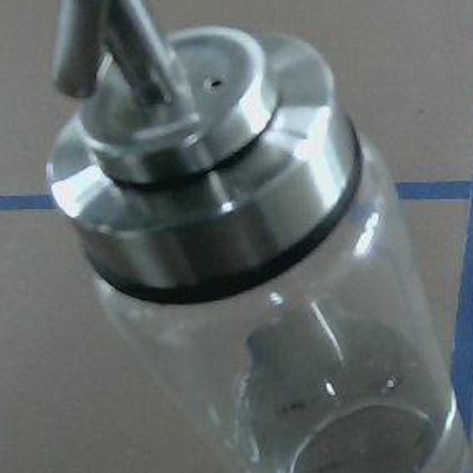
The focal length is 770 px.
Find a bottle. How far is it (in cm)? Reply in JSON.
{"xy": [228, 201], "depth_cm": 11.5}
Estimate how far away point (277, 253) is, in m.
0.12
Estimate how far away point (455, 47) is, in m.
0.39
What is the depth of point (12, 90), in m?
0.47
